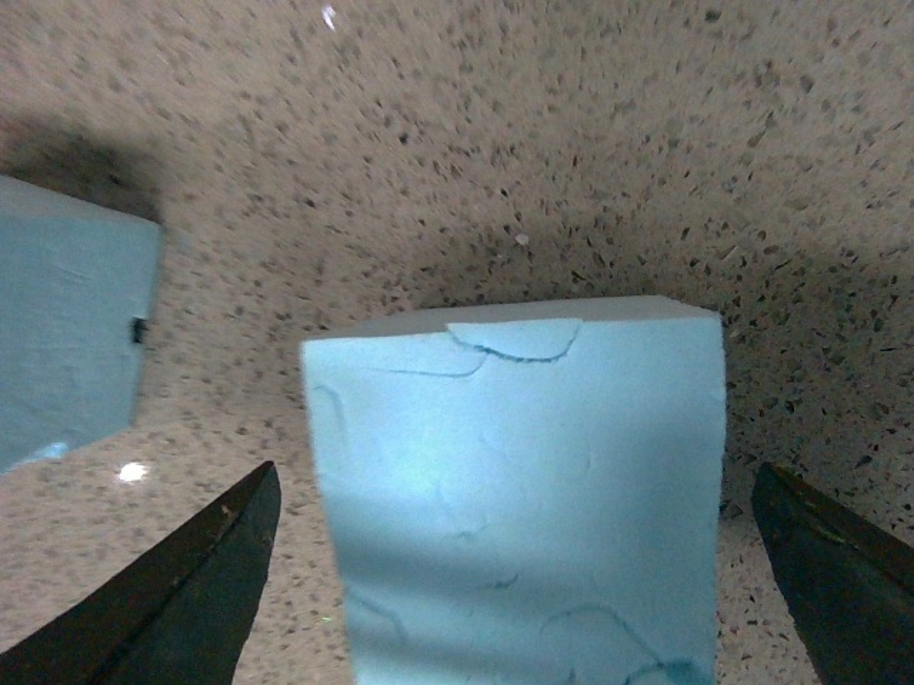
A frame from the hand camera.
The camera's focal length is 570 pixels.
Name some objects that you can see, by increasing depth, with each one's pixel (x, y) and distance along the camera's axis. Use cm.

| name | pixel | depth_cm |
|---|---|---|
| light blue block | [527, 494] | 7.9 |
| light blue block | [76, 276] | 12.8 |

